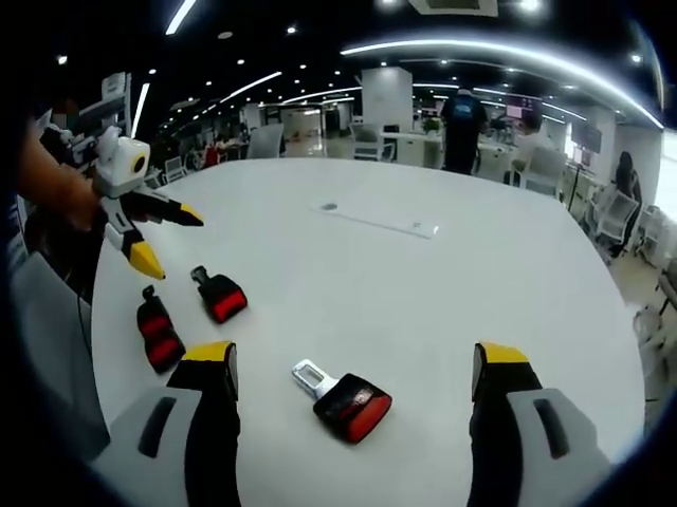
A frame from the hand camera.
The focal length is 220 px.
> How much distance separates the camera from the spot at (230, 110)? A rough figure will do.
479 centimetres
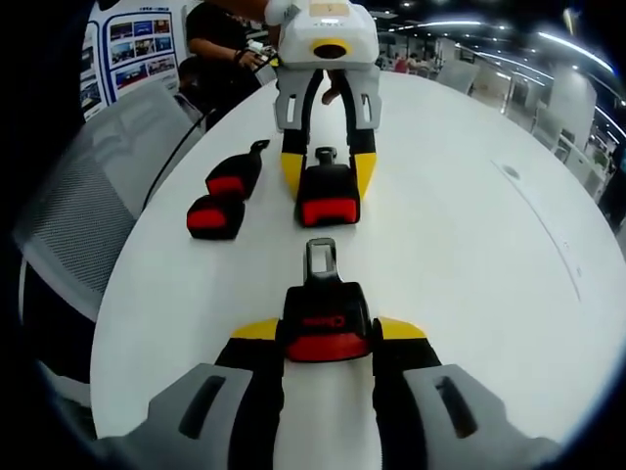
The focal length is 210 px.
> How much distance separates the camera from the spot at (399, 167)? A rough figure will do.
25 centimetres
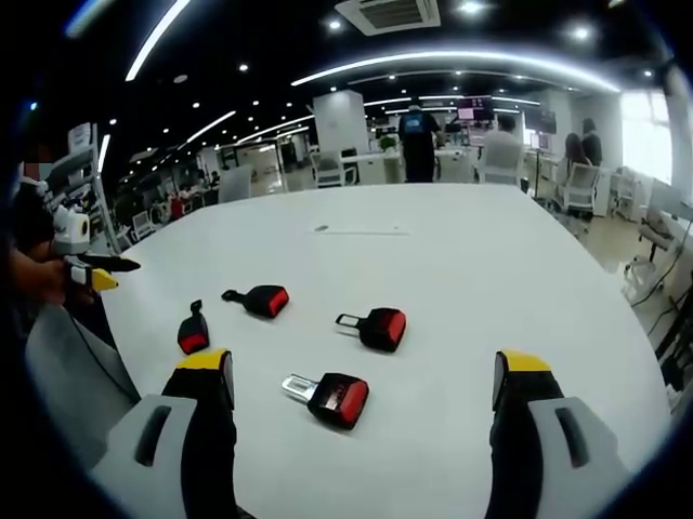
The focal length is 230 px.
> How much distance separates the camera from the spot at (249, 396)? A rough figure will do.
21 centimetres
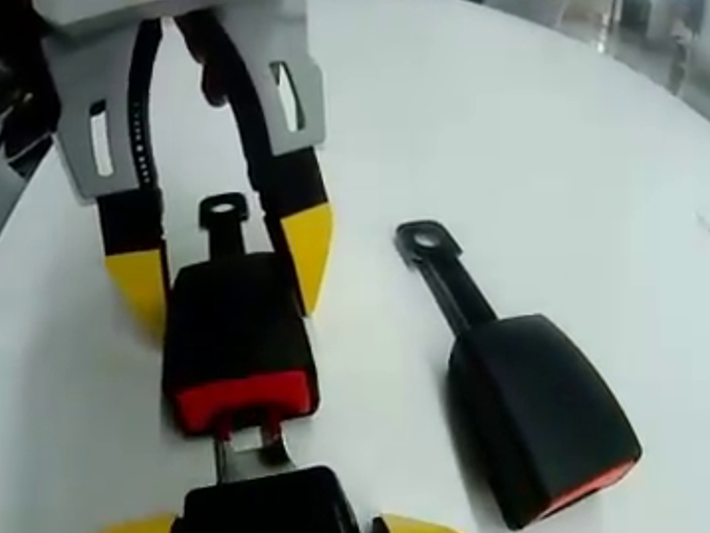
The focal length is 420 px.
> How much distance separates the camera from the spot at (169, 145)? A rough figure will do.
30 centimetres
